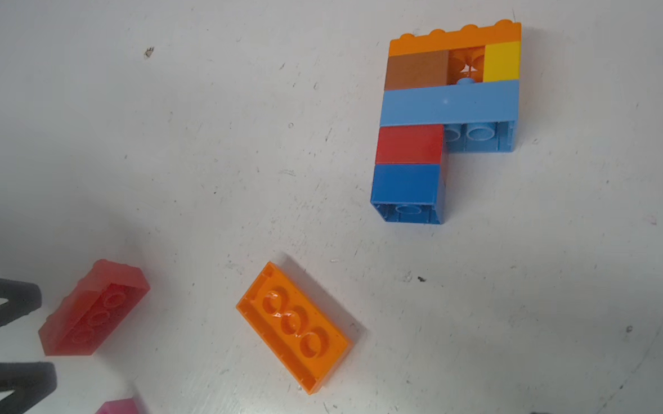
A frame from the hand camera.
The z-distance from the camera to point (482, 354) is 17.3 centimeters.
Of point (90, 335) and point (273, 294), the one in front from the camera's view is point (273, 294).
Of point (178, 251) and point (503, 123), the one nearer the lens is point (503, 123).
